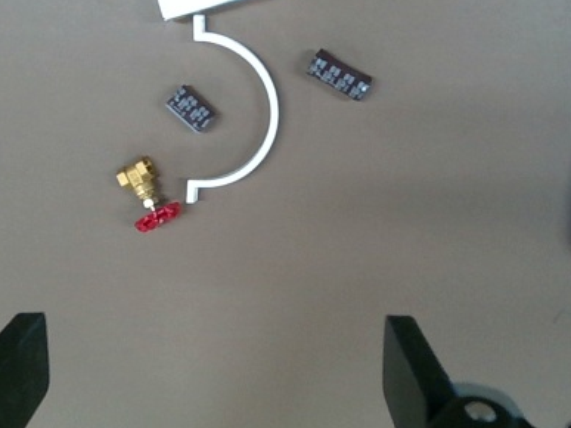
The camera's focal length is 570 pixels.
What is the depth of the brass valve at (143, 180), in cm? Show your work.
Real size: about 5.2 cm
Opposite edges: (128, 165), (160, 197)
Apparent size = sqrt((160 - 128)^2 + (197 - 165)^2) = 45 px
Distance from the camera = focal length * real size / apparent size = 570 * 5.2 / 45 = 65.9 cm
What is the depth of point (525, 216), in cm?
62.0
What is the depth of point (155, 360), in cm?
67.1
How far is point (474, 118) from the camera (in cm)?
60.5
